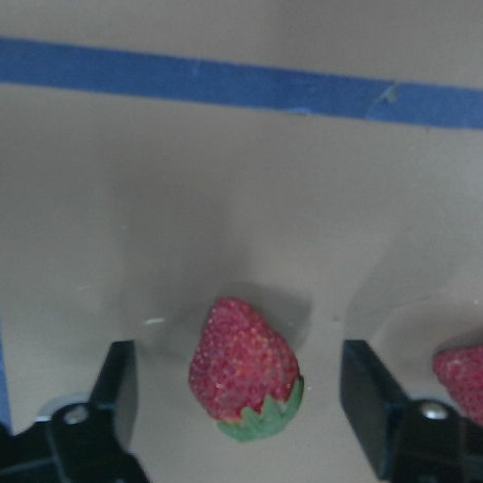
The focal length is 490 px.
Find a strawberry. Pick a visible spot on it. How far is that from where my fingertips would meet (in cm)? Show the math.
Where the fingertips would meet: pixel (238, 365), depth ≈ 15.9 cm
Strawberry: pixel (245, 379), depth ≈ 12.9 cm
Ahead = object depth - fingertip depth = 12.9 - 15.9 = -3.0 cm
Right of the fingertips ≈ 0.0 cm
Down from the fingertips ≈ -0.4 cm
Total distance = sqrt(ahead^2 + right^2 + down^2) = sqrt((-3.0)^2 + 0.0^2 + (-0.4)^2) = 3.0 cm
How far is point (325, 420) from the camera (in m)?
0.18
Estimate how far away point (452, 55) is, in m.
0.11
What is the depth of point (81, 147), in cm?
11.6
